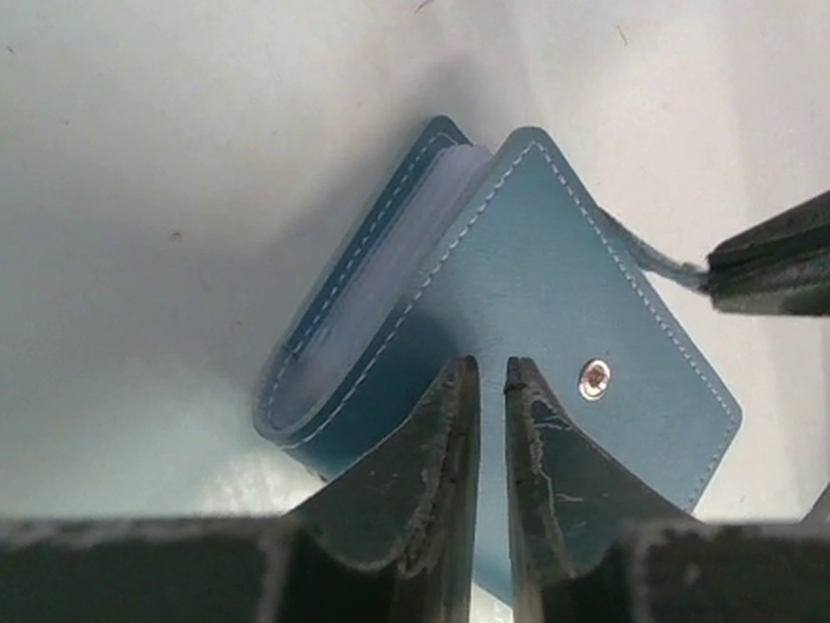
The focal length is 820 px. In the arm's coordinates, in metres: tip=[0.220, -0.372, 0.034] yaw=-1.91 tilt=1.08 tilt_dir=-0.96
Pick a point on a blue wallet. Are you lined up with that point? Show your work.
Blue wallet: at (485, 270)
Going straight down, the gripper lands at: (391, 358)
Offset right in the picture ≈ 0.002 m
Offset up in the picture ≈ 0.019 m
Picture right, in the arm's axes = (cos(yaw), sin(yaw)) = (cos(-1.91), sin(-1.91)) = (-0.333, -0.943)
Picture up, in the arm's axes = (-sin(yaw), cos(yaw)) = (0.943, -0.333)
Move = offset right × picture right + offset up × picture up = 0.002 × (-0.333, -0.943) + 0.019 × (0.943, -0.333) = (0.017, -0.008) m
Target = tip + move = (0.220, -0.372) + (0.017, -0.008) = (0.237, -0.380) m
Length of the move = √(0.017² + (-0.008)²) = 0.019 m
Lined up (within 0.02 m)? 0.019 < 0.02, so yes
